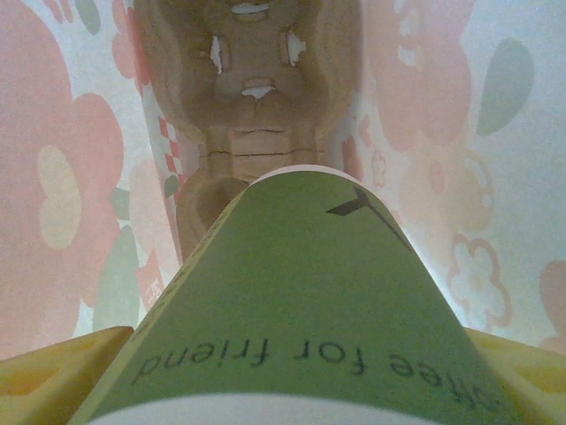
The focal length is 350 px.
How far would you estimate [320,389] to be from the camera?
0.044m

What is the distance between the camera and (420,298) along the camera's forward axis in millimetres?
64

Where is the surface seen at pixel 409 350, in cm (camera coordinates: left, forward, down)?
(-2.0, 5.2, 2.0)

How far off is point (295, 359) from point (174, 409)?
0.017 m

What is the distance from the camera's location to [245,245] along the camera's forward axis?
7.5cm

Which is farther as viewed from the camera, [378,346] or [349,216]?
[349,216]

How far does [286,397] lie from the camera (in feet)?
0.141

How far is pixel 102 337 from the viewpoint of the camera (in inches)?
3.27

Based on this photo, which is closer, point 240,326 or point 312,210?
point 240,326

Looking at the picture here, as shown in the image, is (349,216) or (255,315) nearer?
(255,315)

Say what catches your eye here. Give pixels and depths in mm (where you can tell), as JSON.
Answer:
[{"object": "cup carrier", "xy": [256, 97]}, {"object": "takeout coffee", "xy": [292, 274], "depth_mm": 63}]

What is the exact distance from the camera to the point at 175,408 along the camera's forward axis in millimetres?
44

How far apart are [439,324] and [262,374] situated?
3.4cm

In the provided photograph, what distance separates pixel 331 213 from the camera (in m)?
0.084

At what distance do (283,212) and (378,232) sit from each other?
0.90 inches

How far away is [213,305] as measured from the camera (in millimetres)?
59

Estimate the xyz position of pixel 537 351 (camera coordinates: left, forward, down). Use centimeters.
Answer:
(-5.5, 7.3, 2.9)
